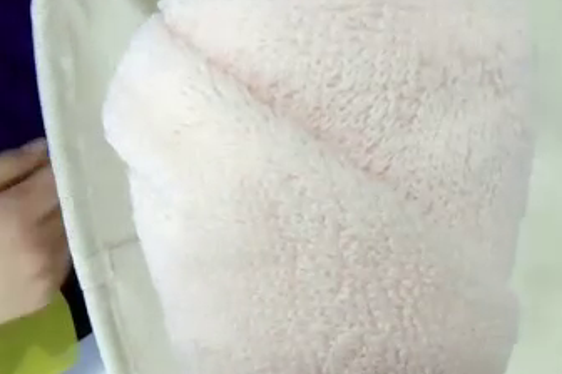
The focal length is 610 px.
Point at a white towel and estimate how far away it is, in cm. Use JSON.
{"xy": [320, 132], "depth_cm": 8.5}
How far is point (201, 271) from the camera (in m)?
0.088
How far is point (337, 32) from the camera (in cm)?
8.5
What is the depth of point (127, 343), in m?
0.262
